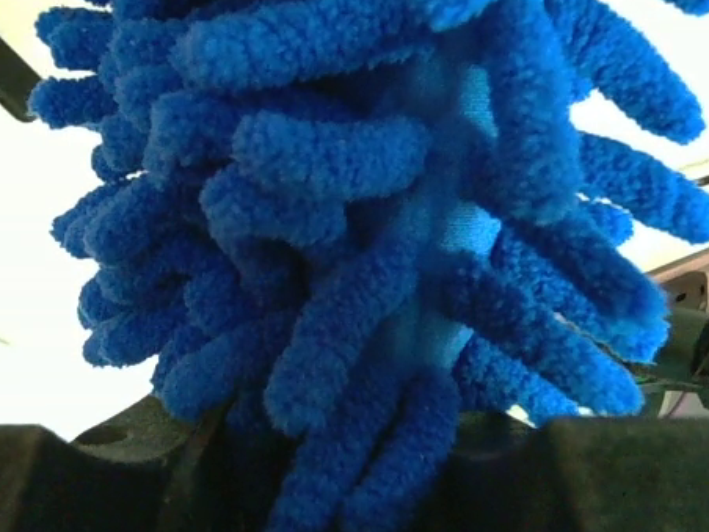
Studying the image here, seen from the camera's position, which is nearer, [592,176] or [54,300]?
[592,176]

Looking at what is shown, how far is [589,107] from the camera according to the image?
0.48m

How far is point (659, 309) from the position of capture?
0.08 metres

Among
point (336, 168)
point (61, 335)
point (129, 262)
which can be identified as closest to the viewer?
point (336, 168)

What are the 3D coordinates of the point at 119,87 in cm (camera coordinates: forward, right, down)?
(7.6, -3.0, -2.3)

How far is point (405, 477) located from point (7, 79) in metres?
0.27

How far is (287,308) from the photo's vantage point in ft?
0.27

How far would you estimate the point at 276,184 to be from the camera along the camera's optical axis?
0.07 m

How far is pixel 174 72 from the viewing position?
73 millimetres

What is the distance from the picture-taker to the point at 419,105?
2.81 inches

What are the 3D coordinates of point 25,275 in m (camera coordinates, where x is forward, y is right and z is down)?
(0.283, -0.156, 0.005)

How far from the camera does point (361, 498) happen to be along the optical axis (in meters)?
0.07

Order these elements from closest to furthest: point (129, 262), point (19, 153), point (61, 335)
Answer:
point (129, 262) → point (19, 153) → point (61, 335)

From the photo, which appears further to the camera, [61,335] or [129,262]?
[61,335]

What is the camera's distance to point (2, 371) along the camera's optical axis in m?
0.28

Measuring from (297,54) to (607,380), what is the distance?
5.4 cm

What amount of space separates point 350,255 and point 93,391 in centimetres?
27.5

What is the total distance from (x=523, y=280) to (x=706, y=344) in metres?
0.47

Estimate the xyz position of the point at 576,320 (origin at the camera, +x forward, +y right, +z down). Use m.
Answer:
(0.084, 0.030, 0.007)

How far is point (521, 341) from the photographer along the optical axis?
0.08m

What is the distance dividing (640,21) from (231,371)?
530 mm

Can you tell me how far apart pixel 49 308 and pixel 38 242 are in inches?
1.28

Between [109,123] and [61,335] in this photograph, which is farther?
[61,335]
